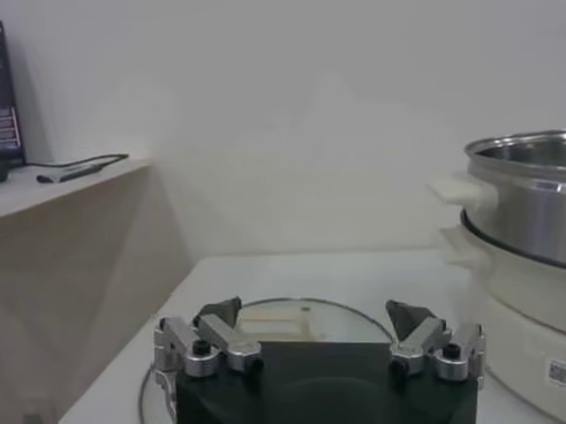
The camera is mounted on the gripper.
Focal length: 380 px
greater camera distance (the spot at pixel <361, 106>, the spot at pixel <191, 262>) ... The spot at pixel <191, 262>
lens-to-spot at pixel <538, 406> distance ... 31.6 centimeters
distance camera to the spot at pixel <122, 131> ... 72.7 centimeters
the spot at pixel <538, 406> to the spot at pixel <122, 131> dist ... 73.9 centimeters
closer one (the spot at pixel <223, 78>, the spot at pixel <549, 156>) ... The spot at pixel <549, 156>
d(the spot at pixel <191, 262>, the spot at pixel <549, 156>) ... 63.3 centimeters
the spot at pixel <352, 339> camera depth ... 45.5 centimeters
